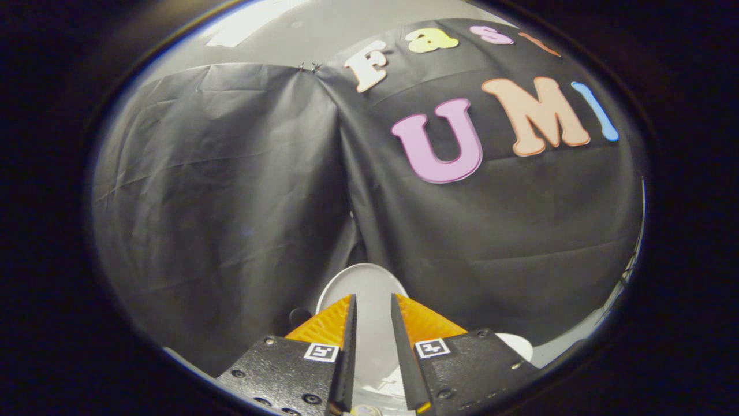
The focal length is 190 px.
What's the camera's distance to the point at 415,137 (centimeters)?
Roughly 55.8 cm.
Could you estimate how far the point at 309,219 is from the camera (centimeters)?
It's roughly 71.6 cm from the lens.
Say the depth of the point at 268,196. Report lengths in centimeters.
Around 63.3 cm.
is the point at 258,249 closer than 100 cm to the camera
Yes
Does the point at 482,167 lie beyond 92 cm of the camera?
No
